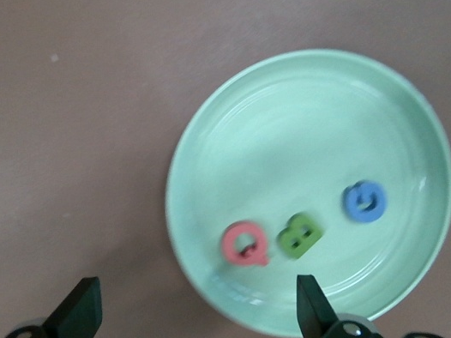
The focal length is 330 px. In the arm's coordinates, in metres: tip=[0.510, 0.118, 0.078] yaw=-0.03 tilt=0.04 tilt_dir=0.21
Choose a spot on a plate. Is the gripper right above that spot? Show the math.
Plate: at (287, 126)
Where the gripper would land: (200, 234)
Error right in the picture ≈ 0.065 m
Error up in the picture ≈ 0.075 m
Picture right, in the arm's axes = (cos(yaw), sin(yaw)) = (cos(-0.03), sin(-0.03)) = (1.000, -0.030)
Picture up, in the arm's axes = (-sin(yaw), cos(yaw)) = (0.030, 1.000)
Move = error right * picture right + error up * picture up = 0.065 * (1.000, -0.030) + 0.075 * (0.030, 1.000) = (0.067, 0.073) m
Goal = tip + move = (0.510, 0.118) + (0.067, 0.073) = (0.577, 0.191) m
Length of the move = sqrt(0.067^2 + 0.073^2) = 0.099 m
Lined up (within 0.02 m)? 0.099 >= 0.02, so no
